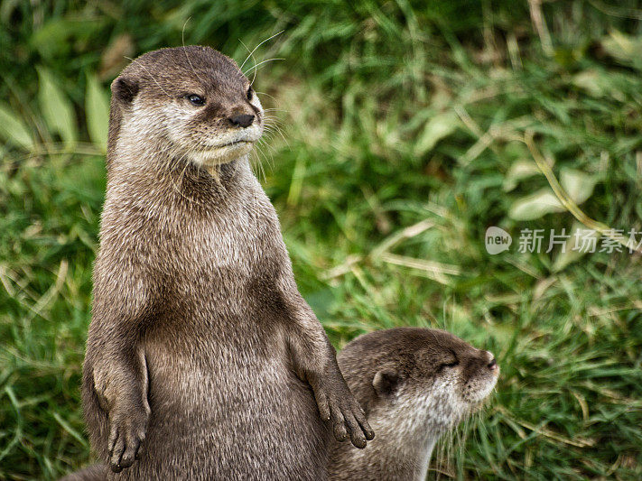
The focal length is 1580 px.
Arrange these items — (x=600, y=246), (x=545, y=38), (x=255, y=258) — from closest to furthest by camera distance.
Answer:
(x=255, y=258) < (x=600, y=246) < (x=545, y=38)

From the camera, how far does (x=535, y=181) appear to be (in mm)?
7955

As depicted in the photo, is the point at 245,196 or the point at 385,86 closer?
the point at 245,196

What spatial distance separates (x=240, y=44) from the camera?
8798mm

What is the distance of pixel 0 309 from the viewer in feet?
24.3

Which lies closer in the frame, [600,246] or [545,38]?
[600,246]

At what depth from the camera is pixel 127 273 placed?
415 cm

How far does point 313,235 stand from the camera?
8.25m

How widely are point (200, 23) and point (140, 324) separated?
15.8 ft

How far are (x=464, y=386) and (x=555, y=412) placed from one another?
1321mm

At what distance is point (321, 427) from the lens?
443 cm

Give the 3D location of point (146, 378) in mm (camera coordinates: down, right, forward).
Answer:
(361, -455, 4142)

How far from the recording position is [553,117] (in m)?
8.35

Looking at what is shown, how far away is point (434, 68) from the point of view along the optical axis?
883 centimetres

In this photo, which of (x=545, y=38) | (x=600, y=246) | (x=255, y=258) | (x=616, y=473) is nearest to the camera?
(x=255, y=258)

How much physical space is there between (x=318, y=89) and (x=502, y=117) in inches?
46.0

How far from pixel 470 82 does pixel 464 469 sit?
316cm

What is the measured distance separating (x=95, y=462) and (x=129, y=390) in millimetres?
1822

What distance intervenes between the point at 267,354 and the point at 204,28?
456cm

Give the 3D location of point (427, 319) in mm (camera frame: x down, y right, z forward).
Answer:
(354, 475, 7065)

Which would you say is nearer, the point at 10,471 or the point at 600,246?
the point at 10,471

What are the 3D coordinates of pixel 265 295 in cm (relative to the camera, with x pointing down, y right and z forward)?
(15, -15, 434)

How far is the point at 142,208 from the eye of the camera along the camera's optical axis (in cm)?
422
